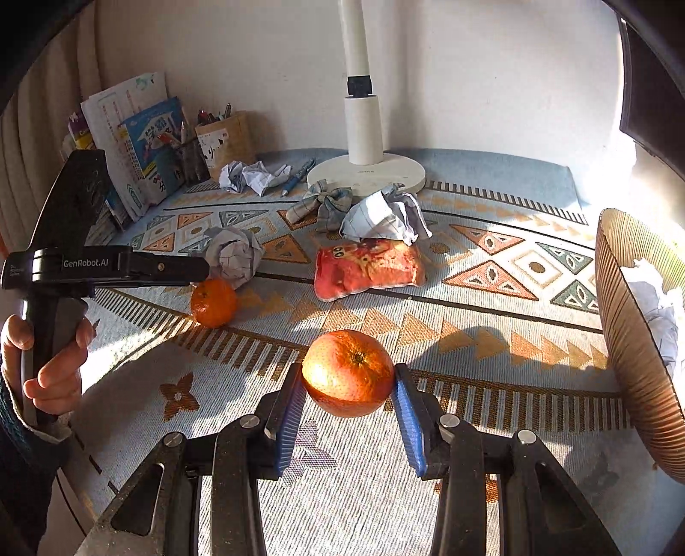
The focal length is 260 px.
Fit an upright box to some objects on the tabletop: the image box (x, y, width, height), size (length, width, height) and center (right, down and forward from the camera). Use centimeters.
red snack packet: [314, 239, 112, 63], [8.1, 3.9, 2.2], [1.9, -0.6, 20.1] cm

